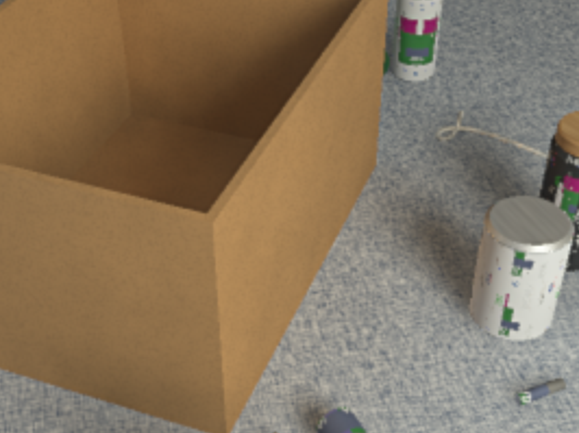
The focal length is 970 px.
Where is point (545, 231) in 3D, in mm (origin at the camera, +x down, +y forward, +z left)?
(13, 793, -209)

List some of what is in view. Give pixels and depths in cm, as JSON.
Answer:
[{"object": "can", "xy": [521, 266], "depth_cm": 79.0}]

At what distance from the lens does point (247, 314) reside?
2.425 feet

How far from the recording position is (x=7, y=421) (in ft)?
2.552

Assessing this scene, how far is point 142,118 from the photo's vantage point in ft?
3.679

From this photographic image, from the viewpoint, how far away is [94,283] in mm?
707

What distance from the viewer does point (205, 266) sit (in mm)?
653

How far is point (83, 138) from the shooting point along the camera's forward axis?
1038mm

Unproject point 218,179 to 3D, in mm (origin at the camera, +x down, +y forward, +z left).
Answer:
(-39, 1030, 75)

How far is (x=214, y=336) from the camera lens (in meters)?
0.693

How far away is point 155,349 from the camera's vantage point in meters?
0.727
